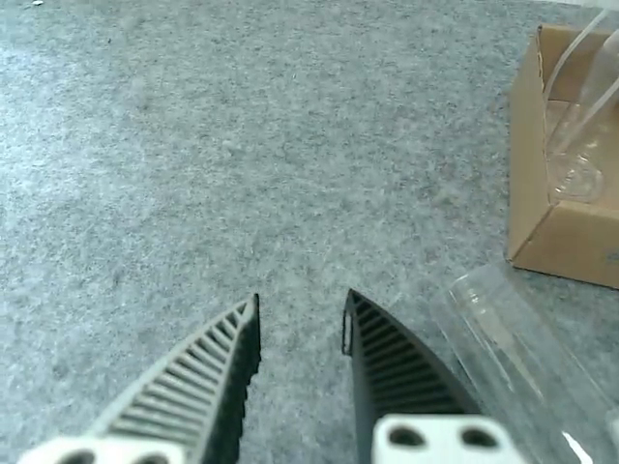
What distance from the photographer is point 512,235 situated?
23.4 cm

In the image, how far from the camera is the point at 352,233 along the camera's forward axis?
0.24 meters

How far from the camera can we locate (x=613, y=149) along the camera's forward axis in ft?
0.89

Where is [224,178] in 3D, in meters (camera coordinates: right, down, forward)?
(-0.049, -0.034, 0.260)

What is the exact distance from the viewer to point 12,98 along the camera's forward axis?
0.30 metres

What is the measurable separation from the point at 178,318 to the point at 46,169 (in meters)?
0.14

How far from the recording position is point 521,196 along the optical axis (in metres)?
0.24

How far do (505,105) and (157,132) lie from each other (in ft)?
0.77

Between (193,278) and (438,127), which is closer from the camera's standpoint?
(193,278)

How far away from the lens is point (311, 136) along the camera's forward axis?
0.28 meters

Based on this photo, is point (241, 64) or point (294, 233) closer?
point (294, 233)

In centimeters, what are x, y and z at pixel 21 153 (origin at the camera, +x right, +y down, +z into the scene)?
(-18.0, -5.2, 27.5)

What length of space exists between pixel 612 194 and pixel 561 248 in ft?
0.25

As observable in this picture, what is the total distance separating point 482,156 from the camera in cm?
27.5

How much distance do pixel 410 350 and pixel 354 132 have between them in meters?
0.20

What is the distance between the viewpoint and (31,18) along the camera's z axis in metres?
0.35

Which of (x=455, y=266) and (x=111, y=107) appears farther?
(x=111, y=107)

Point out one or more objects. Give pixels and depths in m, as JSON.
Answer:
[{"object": "box", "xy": [556, 222], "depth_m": 0.203}]
